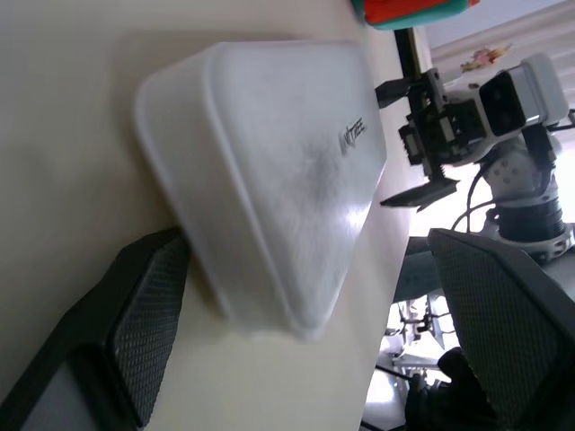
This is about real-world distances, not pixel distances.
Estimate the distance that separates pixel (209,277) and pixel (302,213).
~30 millimetres

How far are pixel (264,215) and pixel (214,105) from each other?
~26 millimetres

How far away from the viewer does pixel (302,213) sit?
~96 millimetres

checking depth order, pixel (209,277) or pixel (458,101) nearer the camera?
pixel (209,277)

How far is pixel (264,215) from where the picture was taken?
~80 millimetres

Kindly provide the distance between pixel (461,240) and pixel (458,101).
~237 millimetres

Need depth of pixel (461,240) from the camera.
~87 millimetres

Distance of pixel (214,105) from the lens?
~77 millimetres

